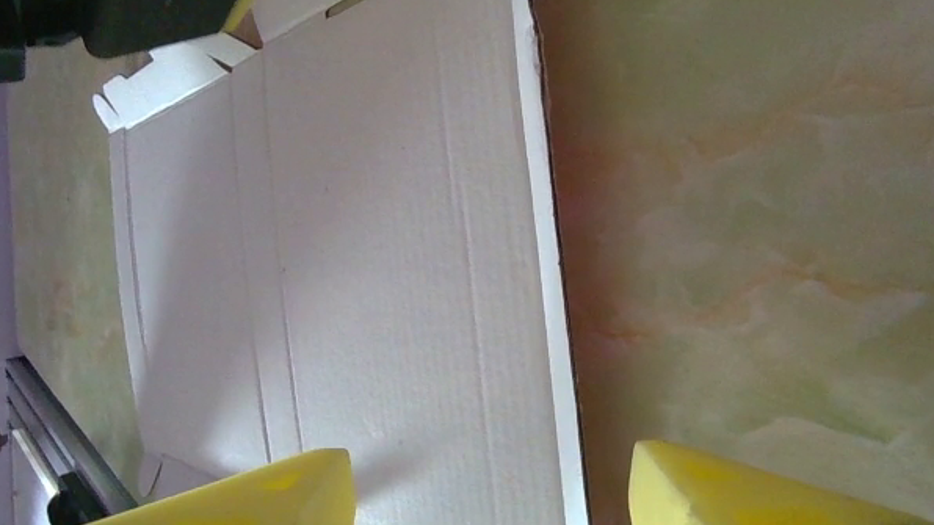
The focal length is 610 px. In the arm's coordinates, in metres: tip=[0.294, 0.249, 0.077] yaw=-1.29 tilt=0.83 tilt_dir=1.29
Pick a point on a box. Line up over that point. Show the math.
Box: at (336, 226)
Spot straight below the gripper: (679, 384)
Gap right in the picture ≈ -0.128 m
Gap up in the picture ≈ 0.038 m
Picture right, in the arm's axes = (cos(yaw), sin(yaw)) = (cos(-1.29), sin(-1.29)) = (0.277, -0.961)
Picture up, in the arm's axes = (-sin(yaw), cos(yaw)) = (0.961, 0.277)
Move = gap right * picture right + gap up * picture up = -0.128 * (0.277, -0.961) + 0.038 * (0.961, 0.277) = (0.001, 0.134) m
Goal = tip + move = (0.294, 0.249) + (0.001, 0.134) = (0.295, 0.383) m
Length of the move = sqrt(0.001^2 + 0.134^2) = 0.134 m
Lined up before the move (within 0.02 m)? 0.134 >= 0.02, so no
